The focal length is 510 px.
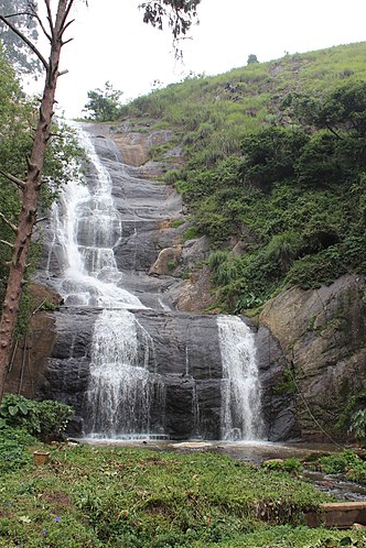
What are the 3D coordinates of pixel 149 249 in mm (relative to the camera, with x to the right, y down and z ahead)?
(-1898, -1409, 28806)

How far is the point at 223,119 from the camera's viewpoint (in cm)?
4231

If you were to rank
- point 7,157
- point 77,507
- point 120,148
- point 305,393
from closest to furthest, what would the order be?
point 77,507 → point 7,157 → point 305,393 → point 120,148

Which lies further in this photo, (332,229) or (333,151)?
(333,151)

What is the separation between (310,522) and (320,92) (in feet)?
133

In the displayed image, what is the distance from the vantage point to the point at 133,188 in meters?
35.2

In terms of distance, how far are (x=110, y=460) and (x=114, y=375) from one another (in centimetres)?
717

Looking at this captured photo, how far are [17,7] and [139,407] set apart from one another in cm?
6137

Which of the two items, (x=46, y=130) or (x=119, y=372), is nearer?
(x=46, y=130)

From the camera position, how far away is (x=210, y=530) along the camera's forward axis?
635 centimetres

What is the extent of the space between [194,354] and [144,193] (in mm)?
19081

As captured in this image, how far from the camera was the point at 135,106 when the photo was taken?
52.0m

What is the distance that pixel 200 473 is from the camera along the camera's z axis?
8.60m

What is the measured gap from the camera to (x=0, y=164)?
1398 cm

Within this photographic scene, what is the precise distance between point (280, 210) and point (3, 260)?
16267 mm

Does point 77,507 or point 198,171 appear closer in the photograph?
point 77,507

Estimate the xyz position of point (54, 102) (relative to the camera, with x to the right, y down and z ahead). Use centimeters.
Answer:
(-181, -242, 715)

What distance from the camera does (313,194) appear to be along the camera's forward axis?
2626 cm

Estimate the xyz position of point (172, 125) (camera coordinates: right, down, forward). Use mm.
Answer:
(-958, -13590, 46313)

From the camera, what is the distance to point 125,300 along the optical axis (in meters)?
23.1

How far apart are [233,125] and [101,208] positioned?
14777 millimetres

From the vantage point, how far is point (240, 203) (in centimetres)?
2864

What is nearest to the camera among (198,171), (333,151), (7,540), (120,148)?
(7,540)
